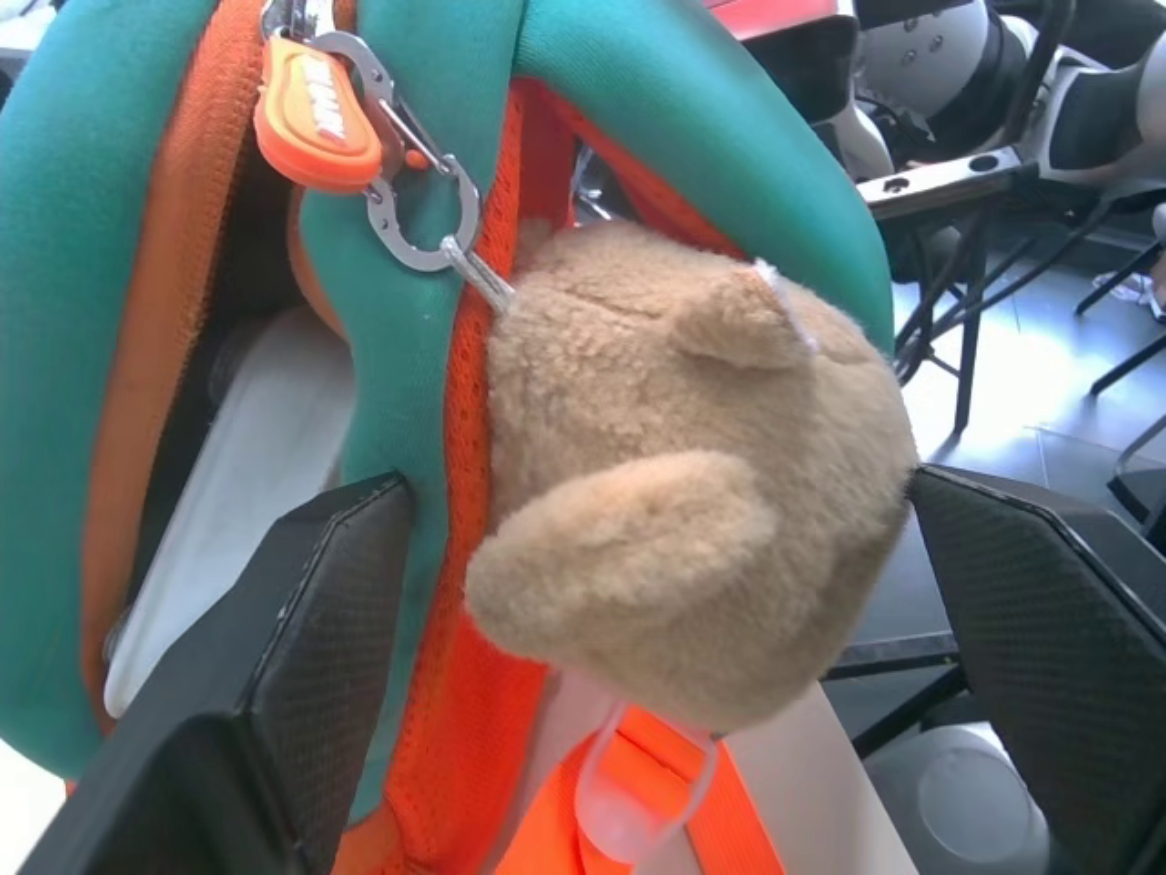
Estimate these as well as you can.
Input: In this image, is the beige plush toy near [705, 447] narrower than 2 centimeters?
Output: no
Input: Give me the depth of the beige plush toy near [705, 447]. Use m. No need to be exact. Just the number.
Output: 0.09
